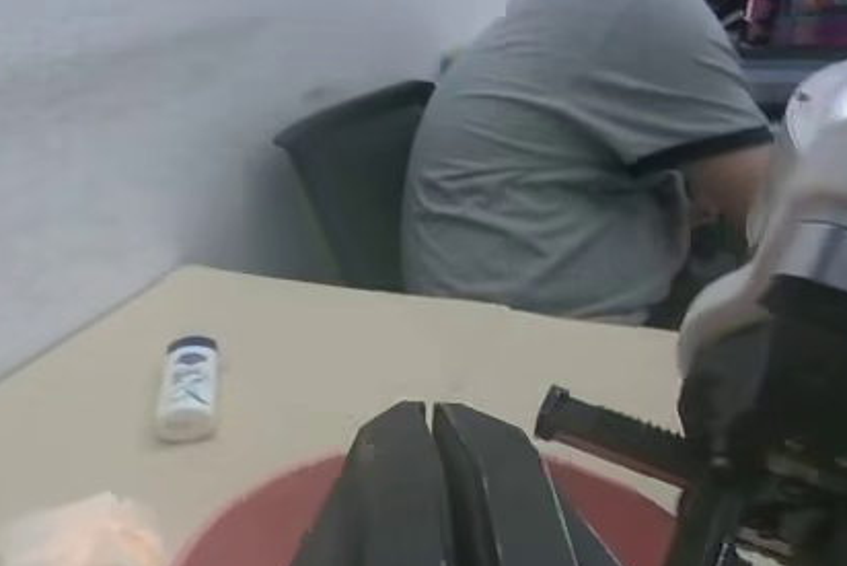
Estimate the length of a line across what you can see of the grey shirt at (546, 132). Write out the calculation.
True size ≈ 34.3 cm
Edges: (451, 68), (688, 228)
Size in the image = √((688 − 451)² + (228 − 68)²) = 286 px
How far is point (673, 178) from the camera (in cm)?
92.0
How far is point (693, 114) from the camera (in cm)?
86.5
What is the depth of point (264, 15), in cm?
89.6
